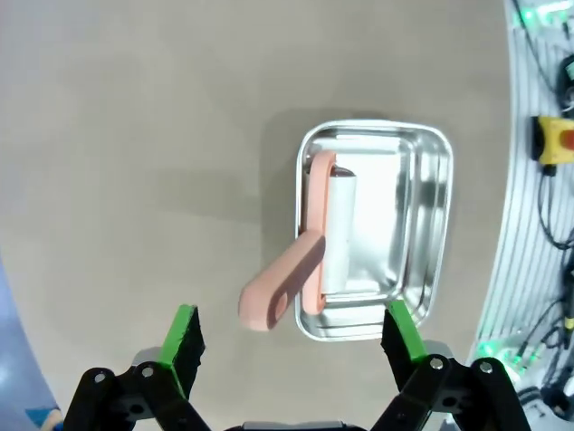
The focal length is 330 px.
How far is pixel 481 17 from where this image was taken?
0.858 feet

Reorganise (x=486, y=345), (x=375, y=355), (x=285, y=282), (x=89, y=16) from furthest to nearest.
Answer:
(x=486, y=345) → (x=375, y=355) → (x=89, y=16) → (x=285, y=282)

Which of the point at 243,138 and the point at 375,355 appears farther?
the point at 375,355

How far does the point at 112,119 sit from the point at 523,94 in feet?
1.96

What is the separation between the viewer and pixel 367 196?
301 mm

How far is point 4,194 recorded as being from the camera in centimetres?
26.8

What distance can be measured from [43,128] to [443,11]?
41.7cm

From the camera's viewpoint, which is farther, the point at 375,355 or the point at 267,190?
the point at 375,355

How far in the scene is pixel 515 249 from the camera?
49.9cm

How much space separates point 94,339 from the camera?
31.9 centimetres

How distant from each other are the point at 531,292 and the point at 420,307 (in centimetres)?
45.6

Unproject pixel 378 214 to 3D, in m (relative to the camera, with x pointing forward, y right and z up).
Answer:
(0.306, 0.088, 0.001)

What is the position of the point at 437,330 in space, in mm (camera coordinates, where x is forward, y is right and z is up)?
(349, 180, -138)

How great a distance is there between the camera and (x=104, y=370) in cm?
8.7

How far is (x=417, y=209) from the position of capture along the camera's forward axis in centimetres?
29.4

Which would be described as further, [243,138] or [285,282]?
[243,138]

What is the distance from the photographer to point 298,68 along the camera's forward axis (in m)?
0.27

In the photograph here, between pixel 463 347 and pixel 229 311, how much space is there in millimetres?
299

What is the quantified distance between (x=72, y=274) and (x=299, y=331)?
252 mm

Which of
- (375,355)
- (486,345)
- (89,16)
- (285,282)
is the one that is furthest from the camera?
(486,345)

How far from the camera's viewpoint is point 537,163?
0.46m

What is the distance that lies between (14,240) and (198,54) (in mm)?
287

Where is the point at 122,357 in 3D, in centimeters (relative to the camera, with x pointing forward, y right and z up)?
(32.6, -19.2, -16.5)
